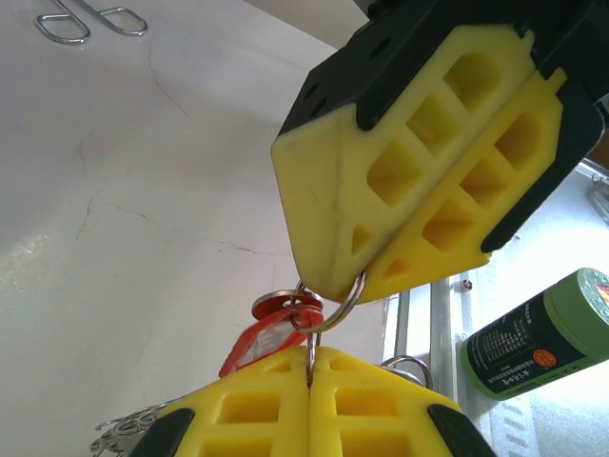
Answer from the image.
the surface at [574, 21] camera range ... 0.07 m
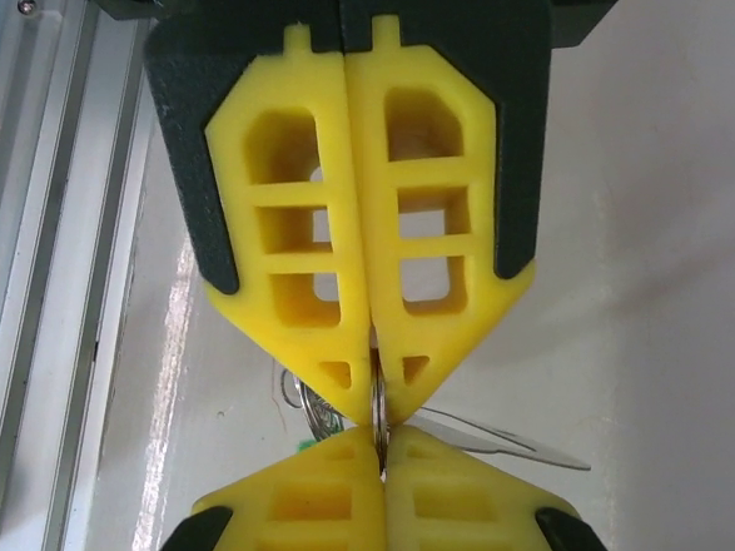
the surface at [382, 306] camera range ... 0.08 m
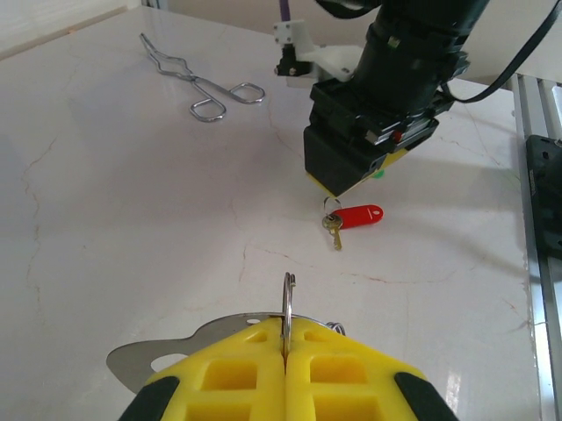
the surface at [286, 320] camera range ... 0.08 m
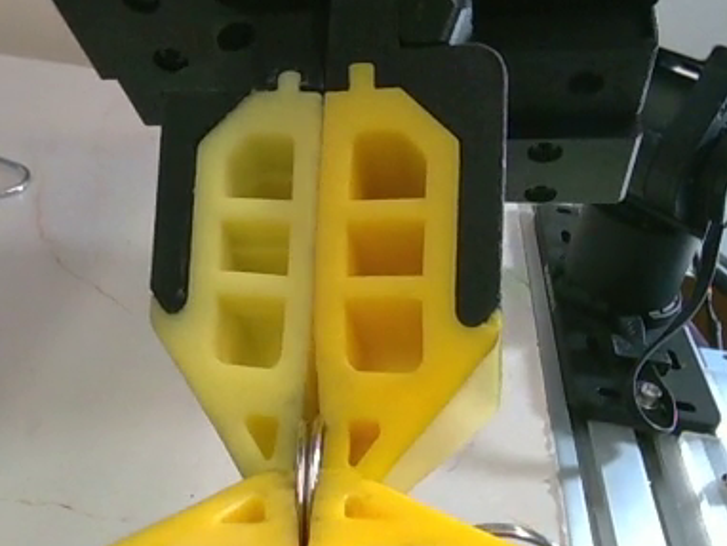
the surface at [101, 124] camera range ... 0.55 m
